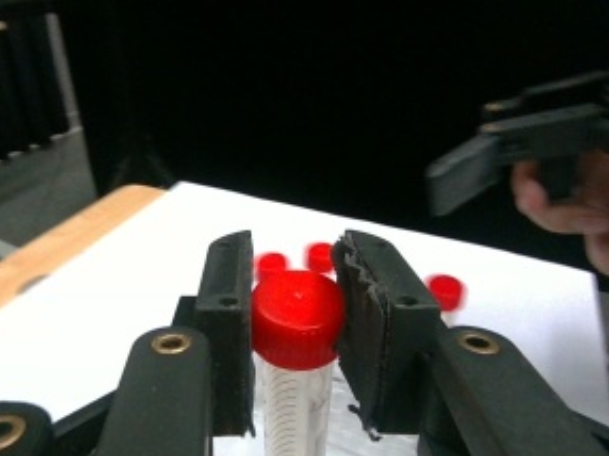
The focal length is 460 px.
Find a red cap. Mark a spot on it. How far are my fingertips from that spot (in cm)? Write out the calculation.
Where the fingertips would meet: pixel (292, 287), depth ≈ 11.4 cm
Red cap: pixel (299, 301), depth ≈ 9.0 cm
Forward = object depth - fingertip depth = 9.0 - 11.4 = -2.4 cm
Right of the fingertips ≈ -0.1 cm
Down from the fingertips ≈ 0.1 cm
Total distance = √(forward² + right² + down²) = √((-2.4)² + (-0.1)² + 0.1²) = 2.4 cm
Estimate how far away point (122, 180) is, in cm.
156.6
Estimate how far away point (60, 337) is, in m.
0.400
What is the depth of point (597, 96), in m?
0.218
